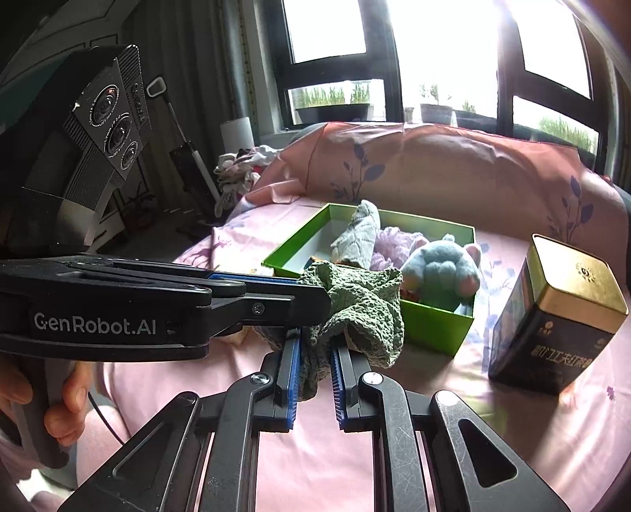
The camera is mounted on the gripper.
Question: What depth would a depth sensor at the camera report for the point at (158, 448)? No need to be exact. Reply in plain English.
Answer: Seen from the camera, the point at (158, 448) lies at a depth of 4 centimetres.

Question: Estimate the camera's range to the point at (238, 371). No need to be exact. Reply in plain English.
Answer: As far as I can tell, the point at (238, 371) is 27 centimetres from the camera.

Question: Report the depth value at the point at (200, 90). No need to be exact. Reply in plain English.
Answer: Looking through the camera, the point at (200, 90) is about 113 centimetres away.

